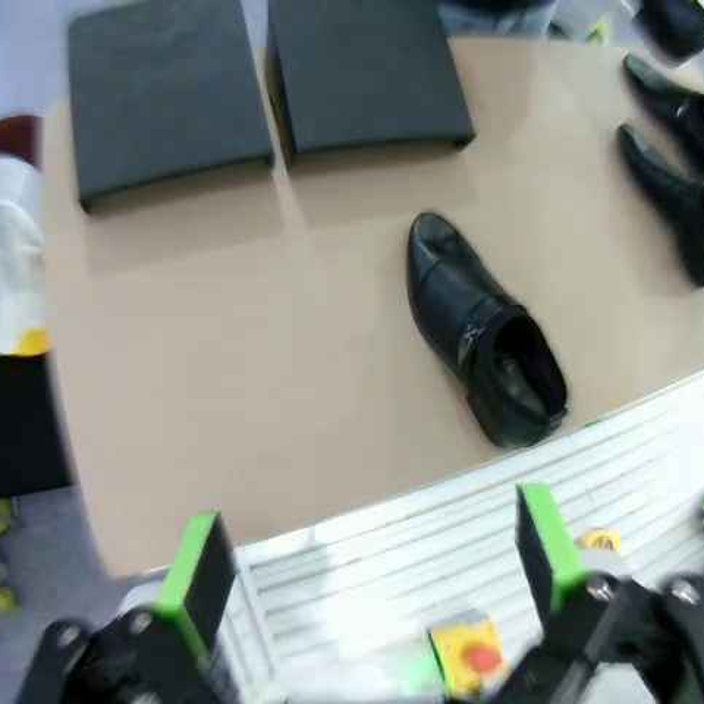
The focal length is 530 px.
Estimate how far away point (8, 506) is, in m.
1.139
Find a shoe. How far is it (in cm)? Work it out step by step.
Pixel: (487, 338)
Endpoints: (438, 354), (517, 304)
Apparent size = √((517 − 438)² + (354 − 304)²) = 93 px
Real size ≈ 9.6 cm
Depth = focal length × real size ÷ apparent size = 530 × 9.6 ÷ 93 = 54.7 cm
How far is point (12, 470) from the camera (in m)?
0.888
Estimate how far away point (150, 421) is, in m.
0.496
